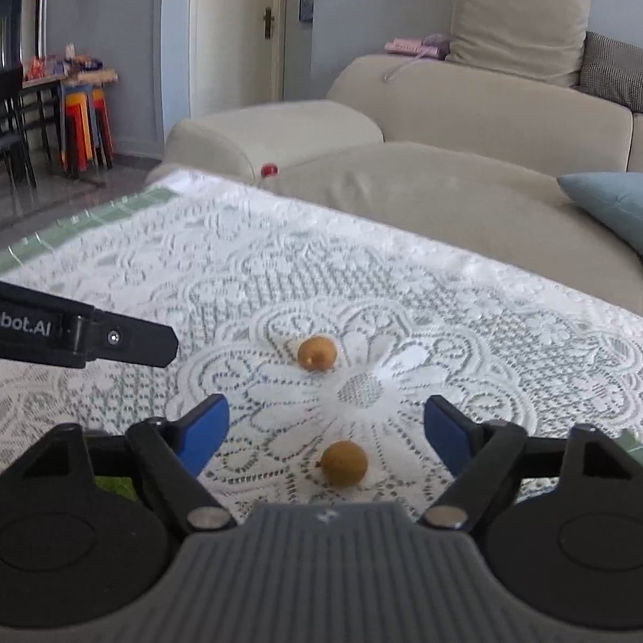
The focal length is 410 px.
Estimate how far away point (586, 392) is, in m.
0.279
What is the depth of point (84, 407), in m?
0.246
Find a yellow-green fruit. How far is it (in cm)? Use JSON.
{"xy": [344, 461], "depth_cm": 20.6}
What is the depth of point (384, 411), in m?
0.264
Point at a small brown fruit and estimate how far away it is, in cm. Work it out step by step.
Pixel: (317, 354)
Endpoints: (298, 353), (336, 353)
Size in the image = 336 - 298 = 38 px
Actual size ≈ 2.8 cm
Depth = focal length * actual size / size in the image = 410 * 2.8 / 38 = 30.2 cm
